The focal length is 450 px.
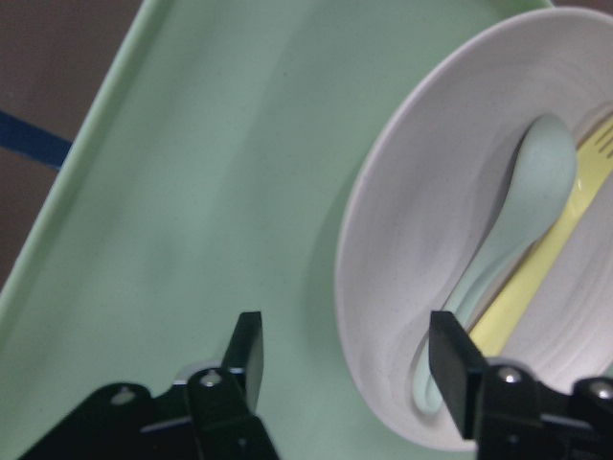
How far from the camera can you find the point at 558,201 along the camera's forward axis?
0.659ft

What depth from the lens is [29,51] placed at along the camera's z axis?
5.10 inches

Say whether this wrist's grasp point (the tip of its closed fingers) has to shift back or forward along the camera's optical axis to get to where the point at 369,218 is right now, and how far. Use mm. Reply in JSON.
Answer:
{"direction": "forward", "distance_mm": 22}

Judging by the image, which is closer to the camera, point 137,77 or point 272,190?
point 137,77

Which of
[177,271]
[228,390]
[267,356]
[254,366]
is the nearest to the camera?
[228,390]

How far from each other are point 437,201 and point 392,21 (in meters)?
0.075

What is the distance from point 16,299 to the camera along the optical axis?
143 mm

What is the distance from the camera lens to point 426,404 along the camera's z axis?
0.220 m

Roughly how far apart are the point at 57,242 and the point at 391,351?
144mm

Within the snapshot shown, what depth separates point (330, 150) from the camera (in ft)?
0.563

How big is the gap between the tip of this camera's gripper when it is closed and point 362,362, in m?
0.047

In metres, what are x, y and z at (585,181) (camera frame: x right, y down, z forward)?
(0.132, -0.023, 0.218)

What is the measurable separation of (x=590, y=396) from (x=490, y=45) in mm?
124

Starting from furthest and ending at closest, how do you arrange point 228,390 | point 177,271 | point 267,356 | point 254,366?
point 267,356, point 177,271, point 254,366, point 228,390

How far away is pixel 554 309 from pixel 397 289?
0.107 metres

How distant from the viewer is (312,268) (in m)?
0.181

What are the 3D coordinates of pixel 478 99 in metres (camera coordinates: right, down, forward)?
(0.067, -0.053, 0.183)

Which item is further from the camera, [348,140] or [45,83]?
[348,140]

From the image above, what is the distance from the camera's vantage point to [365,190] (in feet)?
0.558

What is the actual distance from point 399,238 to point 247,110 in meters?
0.083

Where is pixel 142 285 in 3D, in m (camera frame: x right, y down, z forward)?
(-0.061, 0.020, 0.158)

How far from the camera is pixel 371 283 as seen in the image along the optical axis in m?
0.194

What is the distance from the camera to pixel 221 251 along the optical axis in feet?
0.544

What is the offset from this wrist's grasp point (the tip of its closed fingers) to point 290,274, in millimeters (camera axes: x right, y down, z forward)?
(-21, -20, 19)

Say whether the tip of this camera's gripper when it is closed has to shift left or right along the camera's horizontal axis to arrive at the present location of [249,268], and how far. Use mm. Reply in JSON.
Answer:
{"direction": "left", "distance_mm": 36}

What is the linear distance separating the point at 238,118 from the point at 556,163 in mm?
140

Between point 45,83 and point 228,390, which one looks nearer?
point 228,390
